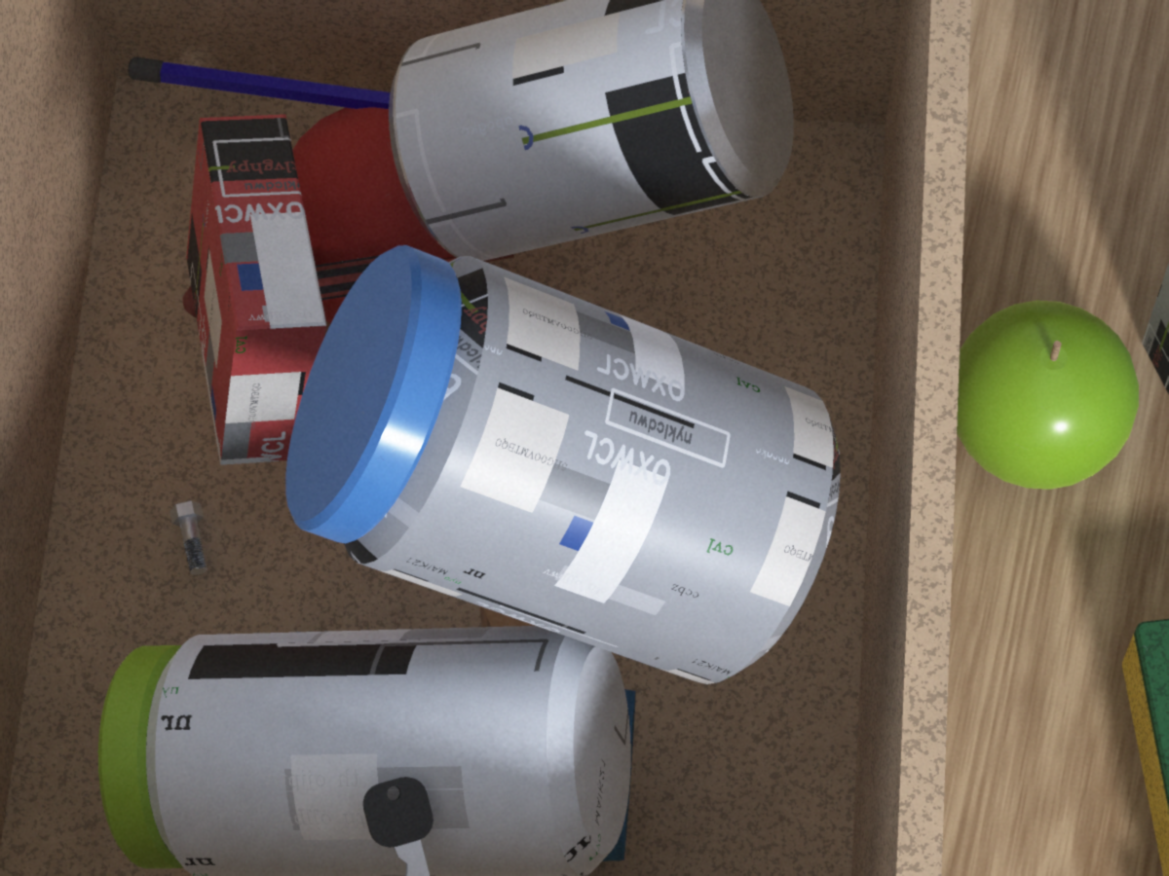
What is the true 3D distance from the key located at (400,821) to the box located at (252,284), in meters?
0.183

From this vantage point, how far off is the key located at (400,821), in meters?
0.946

Quick check: how far is the jar located at (563,464) from the pencil located at (255,84), in meters?
0.293

When you look at this picture and think about how far things are from the camera, which would you say is nearer, the jar located at (563,464) or the pencil located at (255,84)?
jar

From this vantage point, how far off is the box located at (252,284), in meters?
1.033

